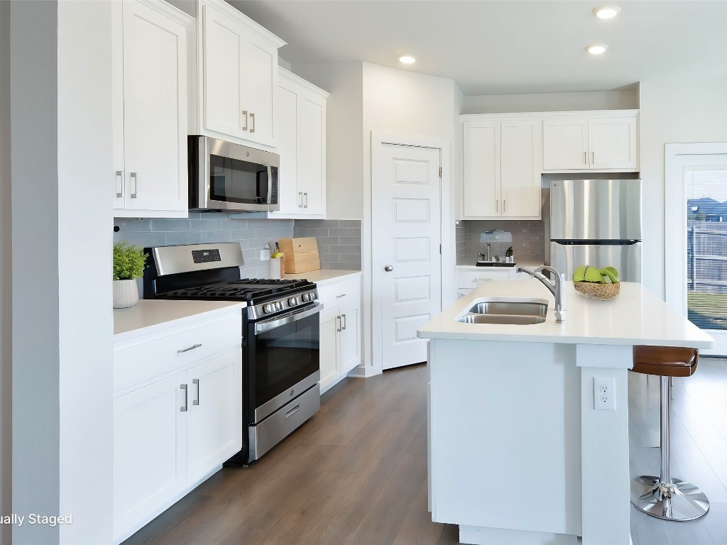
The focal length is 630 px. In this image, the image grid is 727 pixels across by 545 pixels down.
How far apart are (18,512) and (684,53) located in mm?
5182

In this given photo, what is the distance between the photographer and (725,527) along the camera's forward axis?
2.49 m

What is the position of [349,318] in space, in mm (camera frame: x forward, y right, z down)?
(4781, -105, 354)

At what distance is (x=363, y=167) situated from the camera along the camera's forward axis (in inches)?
198

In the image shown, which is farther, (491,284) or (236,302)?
(491,284)

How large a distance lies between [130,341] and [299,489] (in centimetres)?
114

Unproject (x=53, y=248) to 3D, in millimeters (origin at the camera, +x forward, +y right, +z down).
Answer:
(1848, -912, -70)

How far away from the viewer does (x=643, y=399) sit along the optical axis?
4287 mm

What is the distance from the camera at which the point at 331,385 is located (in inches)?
181

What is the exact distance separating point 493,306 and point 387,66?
8.90 ft

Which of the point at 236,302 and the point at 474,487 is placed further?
the point at 236,302

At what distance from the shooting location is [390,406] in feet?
13.8

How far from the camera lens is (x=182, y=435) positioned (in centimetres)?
257

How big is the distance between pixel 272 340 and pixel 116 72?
148 centimetres

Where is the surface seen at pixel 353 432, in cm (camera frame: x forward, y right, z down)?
(371, -6, 95)

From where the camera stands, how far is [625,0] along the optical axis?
374cm

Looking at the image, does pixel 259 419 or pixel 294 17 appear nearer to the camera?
pixel 259 419

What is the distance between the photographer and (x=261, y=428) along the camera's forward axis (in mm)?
3186

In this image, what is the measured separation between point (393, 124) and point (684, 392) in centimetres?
302

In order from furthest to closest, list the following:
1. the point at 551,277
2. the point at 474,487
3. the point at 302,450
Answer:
1. the point at 551,277
2. the point at 302,450
3. the point at 474,487

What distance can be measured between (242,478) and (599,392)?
1737mm

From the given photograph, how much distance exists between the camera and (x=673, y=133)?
5.72m

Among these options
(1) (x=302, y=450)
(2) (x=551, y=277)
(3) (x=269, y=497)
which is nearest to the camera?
(3) (x=269, y=497)
